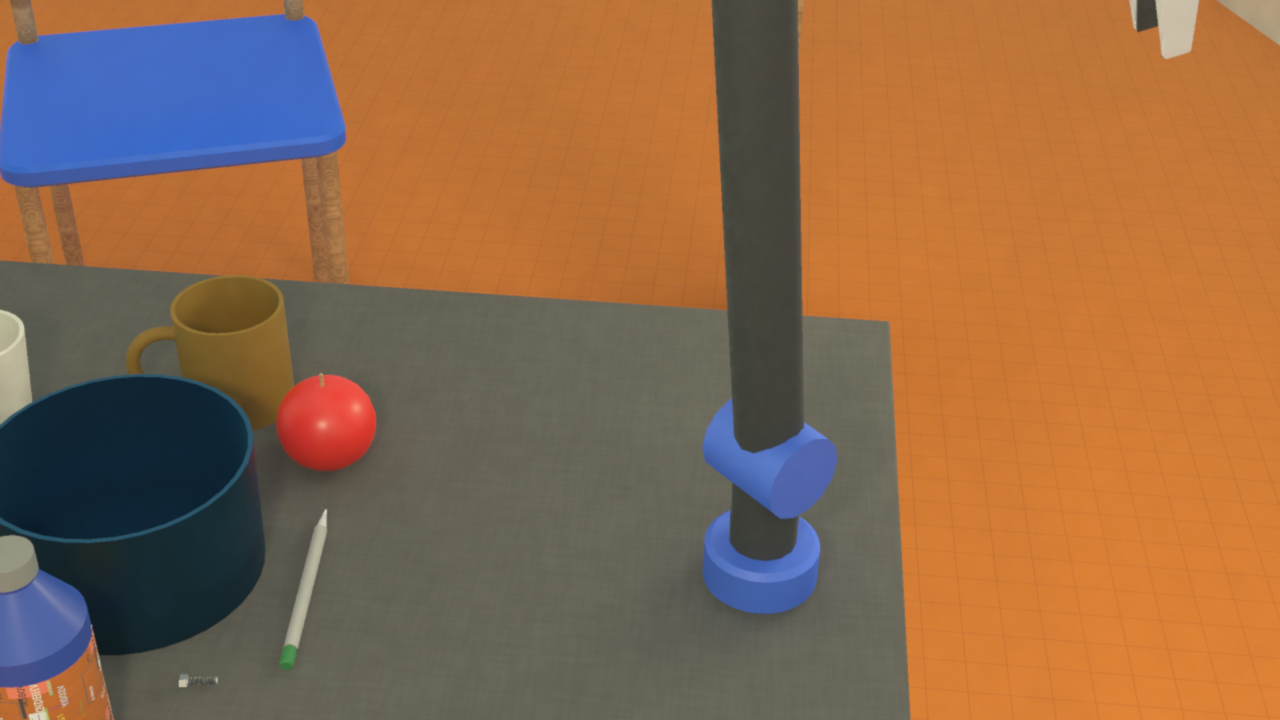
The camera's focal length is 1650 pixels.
the bolt at 195,681 distance from viewpoint: 1.00 m
the pot at 136,483 distance from viewpoint: 1.15 m
the mug at 233,355 distance from viewpoint: 1.17 m
